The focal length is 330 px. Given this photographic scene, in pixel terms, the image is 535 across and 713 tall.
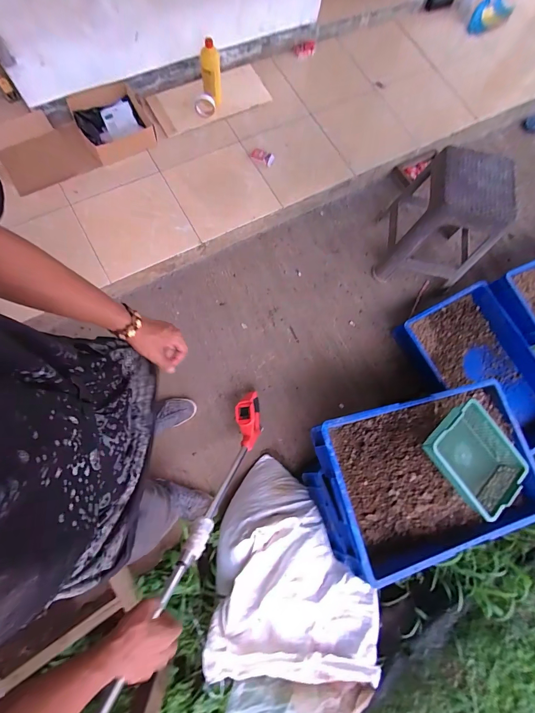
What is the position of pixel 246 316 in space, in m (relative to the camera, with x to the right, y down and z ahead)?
(-0.094, -0.175, 1.448)

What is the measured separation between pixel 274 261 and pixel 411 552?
1238 mm

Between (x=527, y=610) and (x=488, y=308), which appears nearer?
(x=527, y=610)

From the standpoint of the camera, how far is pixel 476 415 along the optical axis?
42.07 inches

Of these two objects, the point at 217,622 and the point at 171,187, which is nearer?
the point at 217,622

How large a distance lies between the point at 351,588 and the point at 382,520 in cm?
27.7

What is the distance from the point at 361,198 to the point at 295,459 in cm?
134.9

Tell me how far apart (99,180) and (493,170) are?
154.3cm

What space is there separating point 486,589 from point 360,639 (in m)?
0.441

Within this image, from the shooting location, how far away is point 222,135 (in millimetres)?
1569

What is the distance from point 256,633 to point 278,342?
1.015 m

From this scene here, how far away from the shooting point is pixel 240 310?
1455mm

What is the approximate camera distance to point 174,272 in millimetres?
1464

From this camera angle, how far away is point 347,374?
144.8 centimetres

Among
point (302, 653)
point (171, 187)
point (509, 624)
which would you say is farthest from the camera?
point (171, 187)

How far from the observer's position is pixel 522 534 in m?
1.218

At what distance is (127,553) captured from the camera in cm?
45.4

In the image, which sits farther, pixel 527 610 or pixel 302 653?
pixel 527 610

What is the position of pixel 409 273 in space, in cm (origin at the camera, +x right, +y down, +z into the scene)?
(69.7, -40.9, 160.3)

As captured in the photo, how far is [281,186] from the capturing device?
1.527m

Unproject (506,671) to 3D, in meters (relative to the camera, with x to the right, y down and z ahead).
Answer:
(0.762, 1.004, 1.041)

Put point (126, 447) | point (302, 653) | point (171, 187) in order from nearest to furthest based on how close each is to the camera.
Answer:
point (126, 447) → point (302, 653) → point (171, 187)

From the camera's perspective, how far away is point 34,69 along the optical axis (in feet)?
4.092
